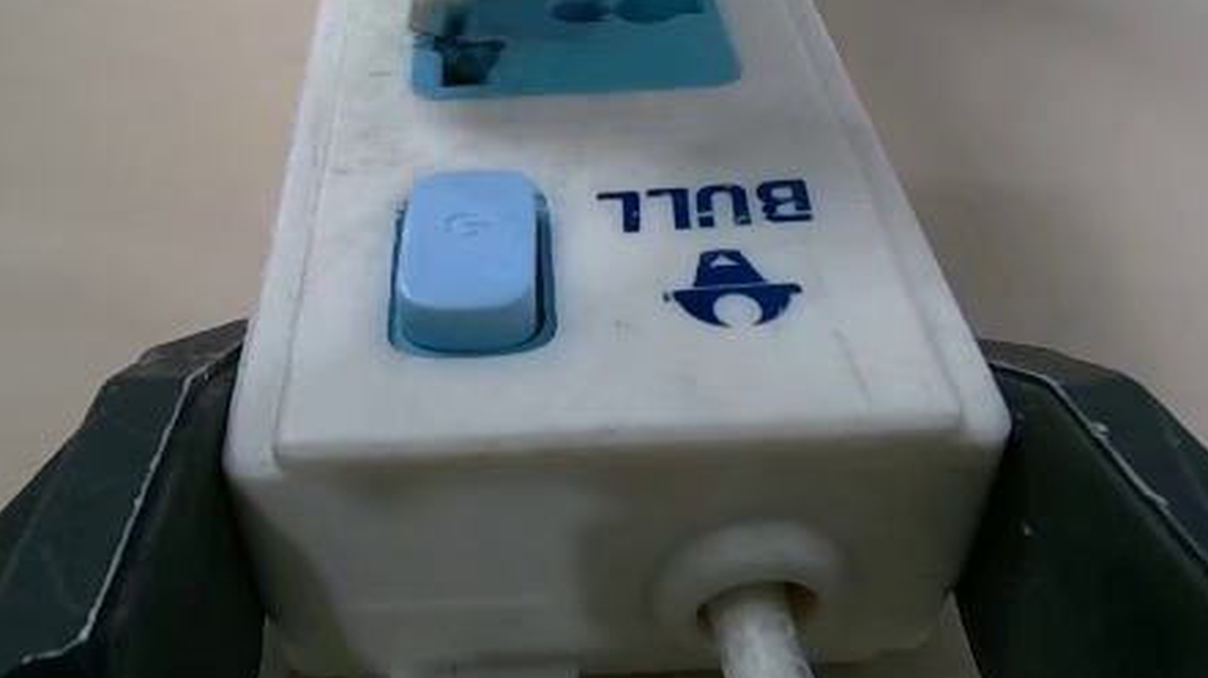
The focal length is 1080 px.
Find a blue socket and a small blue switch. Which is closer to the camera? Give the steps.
Blue socket: pixel (578, 39), depth ~ 10.7 cm
Small blue switch: pixel (468, 263), depth ~ 7.8 cm
Depths: 7.8 < 10.7
Closer to the camera: small blue switch
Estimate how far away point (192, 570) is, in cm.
6.7
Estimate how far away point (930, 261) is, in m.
0.082
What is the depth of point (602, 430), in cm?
7.1
